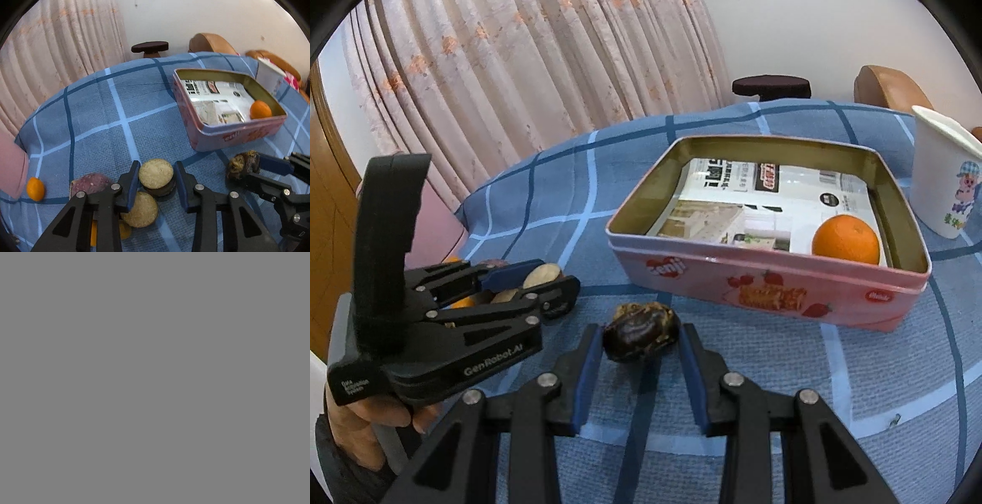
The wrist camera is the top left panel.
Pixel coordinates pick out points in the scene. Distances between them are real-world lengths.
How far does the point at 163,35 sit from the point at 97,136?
2.44 m

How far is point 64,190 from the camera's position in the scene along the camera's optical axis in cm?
12.0

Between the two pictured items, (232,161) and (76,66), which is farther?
(76,66)

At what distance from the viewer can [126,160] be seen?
0.15m

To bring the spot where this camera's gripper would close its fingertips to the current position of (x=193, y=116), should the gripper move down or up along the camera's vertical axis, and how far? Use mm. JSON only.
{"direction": "up", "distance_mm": 54}

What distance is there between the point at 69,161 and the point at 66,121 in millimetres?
85

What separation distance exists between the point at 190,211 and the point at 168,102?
7.30 inches

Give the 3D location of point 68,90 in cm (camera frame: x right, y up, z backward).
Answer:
(-19.0, 9.4, -19.3)

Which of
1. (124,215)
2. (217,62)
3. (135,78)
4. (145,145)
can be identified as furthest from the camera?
(217,62)

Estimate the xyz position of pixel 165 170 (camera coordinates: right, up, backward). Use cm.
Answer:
(0.8, -3.4, -10.7)

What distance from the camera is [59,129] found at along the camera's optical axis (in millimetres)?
181

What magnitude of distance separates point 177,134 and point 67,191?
185 millimetres

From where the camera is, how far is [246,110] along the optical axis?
0.610ft

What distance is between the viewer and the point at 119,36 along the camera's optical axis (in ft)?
4.80

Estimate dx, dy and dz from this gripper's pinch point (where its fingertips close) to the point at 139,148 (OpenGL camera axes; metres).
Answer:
(-0.022, 0.014, -0.028)

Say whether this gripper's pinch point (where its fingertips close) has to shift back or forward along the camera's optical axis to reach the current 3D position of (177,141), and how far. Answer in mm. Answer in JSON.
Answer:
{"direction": "forward", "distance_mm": 31}

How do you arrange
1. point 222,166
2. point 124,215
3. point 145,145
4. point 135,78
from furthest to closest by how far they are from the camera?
point 135,78
point 145,145
point 222,166
point 124,215

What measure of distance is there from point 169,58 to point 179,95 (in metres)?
0.12

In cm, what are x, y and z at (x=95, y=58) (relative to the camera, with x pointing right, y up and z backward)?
(-76.2, 93.3, -111.5)

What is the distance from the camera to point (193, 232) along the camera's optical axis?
0.284 feet

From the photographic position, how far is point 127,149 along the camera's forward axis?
15.9cm

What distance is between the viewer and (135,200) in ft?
0.29

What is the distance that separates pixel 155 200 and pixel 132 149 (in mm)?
84

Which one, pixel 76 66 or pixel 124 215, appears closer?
pixel 124 215

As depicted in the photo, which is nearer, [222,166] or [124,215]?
[124,215]

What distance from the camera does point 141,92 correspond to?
22.0 cm

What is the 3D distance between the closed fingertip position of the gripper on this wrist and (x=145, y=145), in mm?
38
